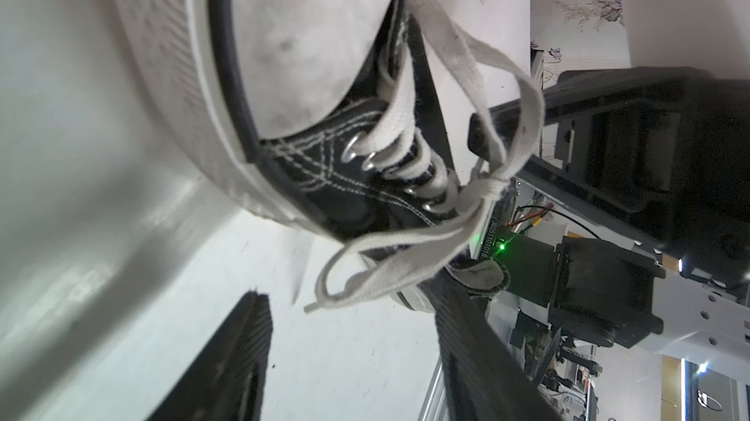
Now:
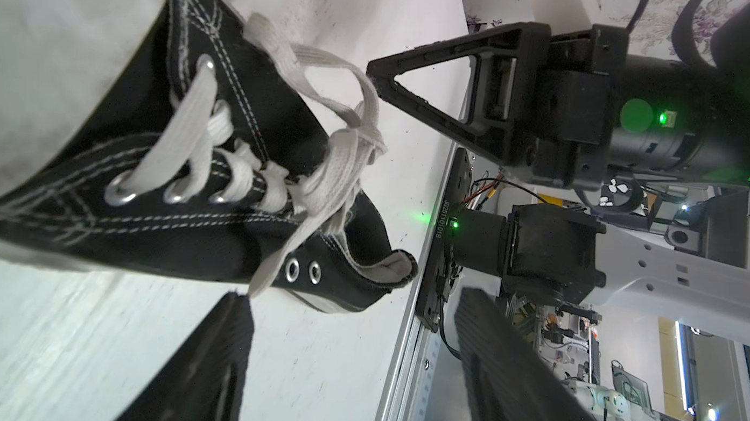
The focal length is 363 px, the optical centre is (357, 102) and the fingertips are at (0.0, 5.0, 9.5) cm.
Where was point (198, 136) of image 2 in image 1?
[409, 110]
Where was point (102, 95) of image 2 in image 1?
[365, 56]
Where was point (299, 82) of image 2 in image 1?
[462, 76]
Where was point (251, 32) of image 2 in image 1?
[422, 21]
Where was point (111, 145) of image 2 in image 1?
[364, 103]
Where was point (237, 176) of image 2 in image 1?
[423, 156]
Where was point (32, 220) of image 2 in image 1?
[299, 161]
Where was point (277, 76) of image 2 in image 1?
[427, 67]
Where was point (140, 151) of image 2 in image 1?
[376, 114]
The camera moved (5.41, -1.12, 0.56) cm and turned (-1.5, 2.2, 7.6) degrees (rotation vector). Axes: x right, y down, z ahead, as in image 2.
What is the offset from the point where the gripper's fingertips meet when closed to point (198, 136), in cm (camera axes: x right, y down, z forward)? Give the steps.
Match in image 1: (409, 110)
Lens distortion: small
Without the rotation = (409, 110) rotated by (1.5, -2.2, -7.6) degrees = (395, 95)
Shift in x = 395 - 198 = 197 px
Pixels from centre = 395 - 357 = 38 px
Depth = (focal length × move right - pixels from centre × move ahead) / shift = (363 × 5.41 - 38 × 0.56) / 197 = (1963.83 - 21.28) / 197 = 1942.55 / 197 = 9.9 cm
Right of the camera = (x - centre x) × depth / focal length = (198 - 357) × 9.9 / 363 = -4.3 cm
Down from the camera = (y - centre y) × depth / focal length = (136 - 102) × 9.9 / 363 = 0.9 cm
Offset = (right, down, depth) - fingertips = (-4.3, 0.9, 9.9) - (0.0, 5.0, 9.5) = (-4.3, -4.1, 0.4) cm
Is that point where the fingertips would close? no
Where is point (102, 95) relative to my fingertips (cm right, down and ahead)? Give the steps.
Match in image 1: (365, 56)
Lens distortion: small
Without the rotation = (365, 56) rotated by (1.5, -2.2, -7.6) degrees = (344, 47)
Shift in x = 344 - 102 = 242 px
Pixels from centre = 344 - 357 = -13 px
Depth = (focal length × move right - pixels from centre × move ahead) / shift = (363 × 5.41 - (-13) × 0.56) / 242 = (1963.83 - (-7.28)) / 242 = 1971.11 / 242 = 8.1 cm
Right of the camera = (x - centre x) × depth / focal length = (102 - 357) × 8.1 / 363 = -5.7 cm
Down from the camera = (y - centre y) × depth / focal length = (95 - 102) × 8.1 / 363 = -0.2 cm
Offset = (right, down, depth) - fingertips = (-5.7, -0.2, 8.1) - (0.0, 5.0, 9.5) = (-5.7, -5.2, -1.4) cm
Is that point where the fingertips would close? no
